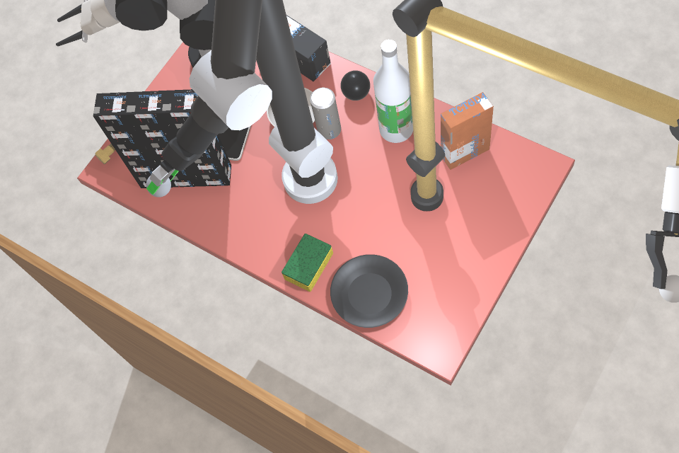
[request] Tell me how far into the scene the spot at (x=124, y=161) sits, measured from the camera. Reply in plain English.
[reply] Depth: 1.86 meters.
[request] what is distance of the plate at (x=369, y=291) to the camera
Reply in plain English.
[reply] Roughly 1.81 meters.
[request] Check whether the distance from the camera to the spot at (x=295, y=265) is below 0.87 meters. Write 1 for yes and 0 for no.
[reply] 0
